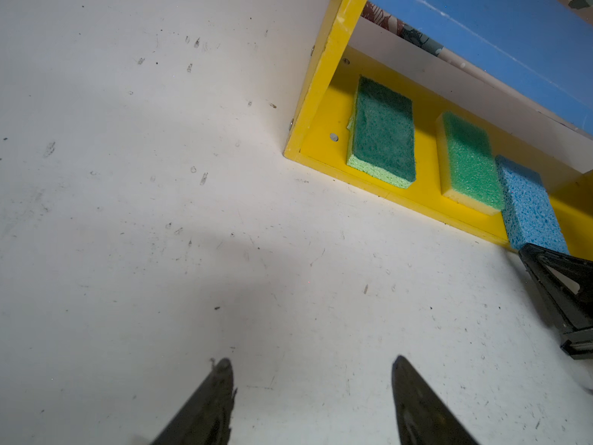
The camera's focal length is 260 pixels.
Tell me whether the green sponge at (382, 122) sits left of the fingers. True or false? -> False
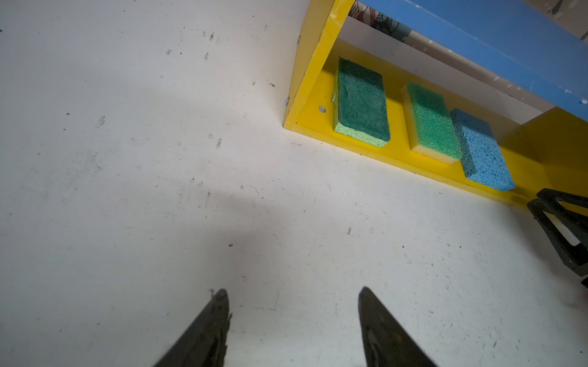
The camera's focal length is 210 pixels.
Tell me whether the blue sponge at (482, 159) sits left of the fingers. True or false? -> False
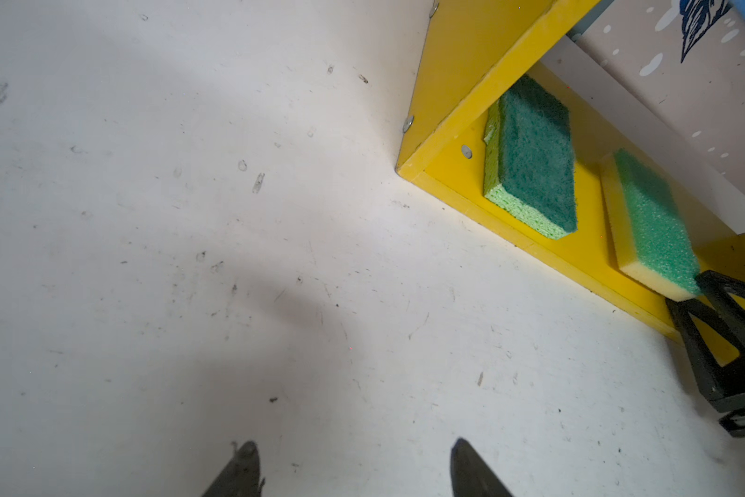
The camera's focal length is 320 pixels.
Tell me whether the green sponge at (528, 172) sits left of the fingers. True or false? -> False
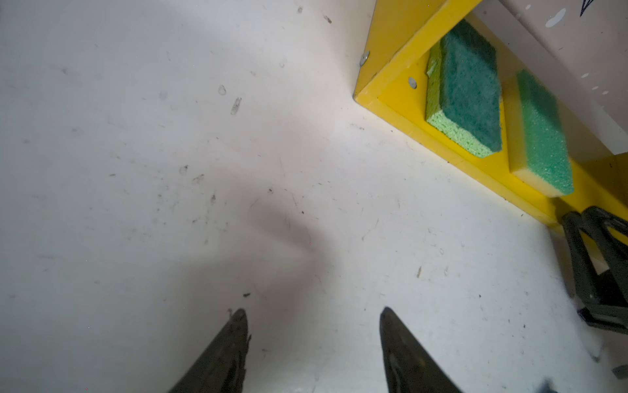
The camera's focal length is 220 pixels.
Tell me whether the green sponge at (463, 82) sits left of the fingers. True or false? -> False
